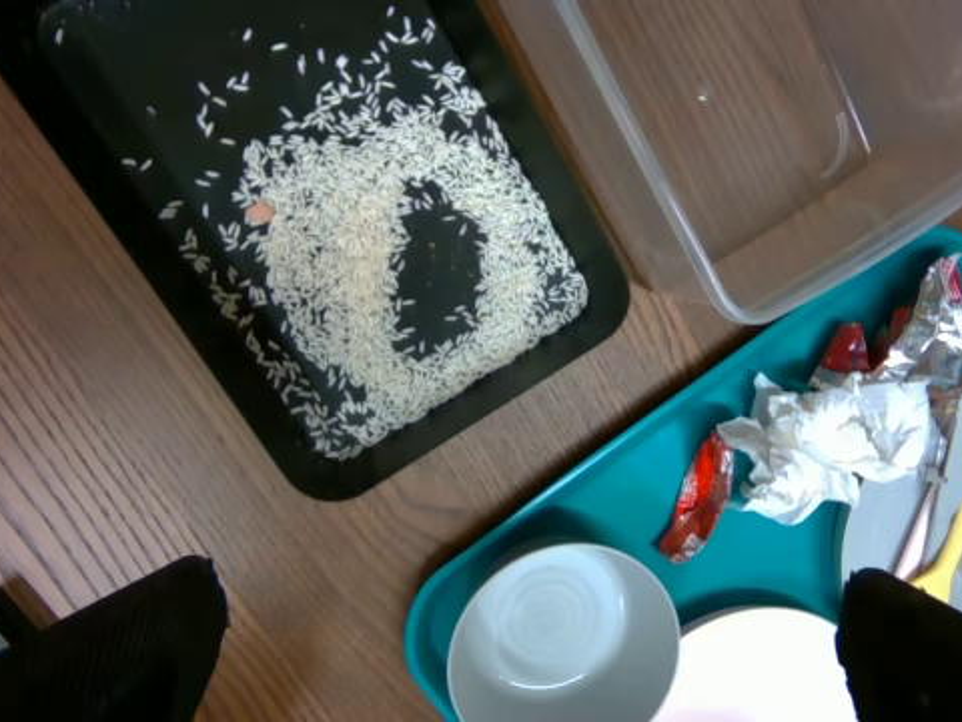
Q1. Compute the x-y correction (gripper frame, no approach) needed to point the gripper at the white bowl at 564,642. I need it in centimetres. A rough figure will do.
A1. 2 cm right / 23 cm down

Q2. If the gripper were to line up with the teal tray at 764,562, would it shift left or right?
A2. Right

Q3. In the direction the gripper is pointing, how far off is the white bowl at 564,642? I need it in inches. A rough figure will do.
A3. 8 in

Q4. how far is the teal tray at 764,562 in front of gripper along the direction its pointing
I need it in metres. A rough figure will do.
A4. 0.23 m

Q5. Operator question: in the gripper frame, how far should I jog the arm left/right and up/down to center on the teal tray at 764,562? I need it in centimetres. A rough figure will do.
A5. 14 cm right / 21 cm down

